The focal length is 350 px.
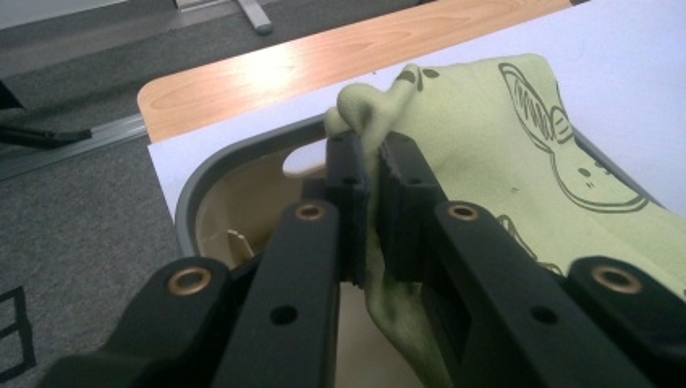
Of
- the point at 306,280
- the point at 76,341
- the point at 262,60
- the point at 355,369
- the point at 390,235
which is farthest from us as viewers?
the point at 76,341

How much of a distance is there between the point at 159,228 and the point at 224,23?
0.930 metres

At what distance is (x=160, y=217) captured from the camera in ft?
3.085

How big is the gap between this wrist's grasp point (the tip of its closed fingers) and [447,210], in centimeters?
3.4

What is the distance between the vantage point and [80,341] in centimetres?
76.7

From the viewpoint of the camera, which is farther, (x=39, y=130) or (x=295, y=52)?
(x=39, y=130)

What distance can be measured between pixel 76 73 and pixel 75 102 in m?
0.148

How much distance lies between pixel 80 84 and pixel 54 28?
0.356m

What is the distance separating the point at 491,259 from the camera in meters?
0.065

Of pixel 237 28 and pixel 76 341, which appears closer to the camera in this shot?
pixel 76 341

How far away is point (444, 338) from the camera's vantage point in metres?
0.078

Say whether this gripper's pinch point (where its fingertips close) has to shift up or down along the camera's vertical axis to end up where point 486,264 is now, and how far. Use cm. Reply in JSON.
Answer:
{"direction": "down", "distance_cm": 1.8}

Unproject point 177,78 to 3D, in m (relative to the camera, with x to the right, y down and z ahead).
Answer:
(-0.160, -0.112, 0.336)

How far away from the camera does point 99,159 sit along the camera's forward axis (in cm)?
102.5

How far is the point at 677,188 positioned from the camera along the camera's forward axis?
10.89 inches

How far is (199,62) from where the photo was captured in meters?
1.284

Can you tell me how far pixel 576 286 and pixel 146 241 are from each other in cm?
100.8

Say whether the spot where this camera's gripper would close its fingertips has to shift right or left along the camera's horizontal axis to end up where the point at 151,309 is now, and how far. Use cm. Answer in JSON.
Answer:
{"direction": "left", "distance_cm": 3.7}

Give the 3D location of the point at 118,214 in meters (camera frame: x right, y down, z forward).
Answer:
(-0.601, 0.054, 0.936)

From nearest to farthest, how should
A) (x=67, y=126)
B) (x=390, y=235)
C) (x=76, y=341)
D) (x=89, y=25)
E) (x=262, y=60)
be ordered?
(x=390, y=235) → (x=262, y=60) → (x=76, y=341) → (x=67, y=126) → (x=89, y=25)

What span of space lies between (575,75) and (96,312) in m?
0.998

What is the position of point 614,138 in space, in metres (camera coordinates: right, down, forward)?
(0.234, -0.048, 0.301)

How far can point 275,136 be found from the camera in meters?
0.165

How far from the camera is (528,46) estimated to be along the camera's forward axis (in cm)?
36.3

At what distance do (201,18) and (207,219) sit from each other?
5.072ft

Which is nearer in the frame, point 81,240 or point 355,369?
point 355,369

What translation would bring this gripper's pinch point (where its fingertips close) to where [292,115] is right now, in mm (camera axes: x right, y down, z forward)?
(-47, -60, 182)
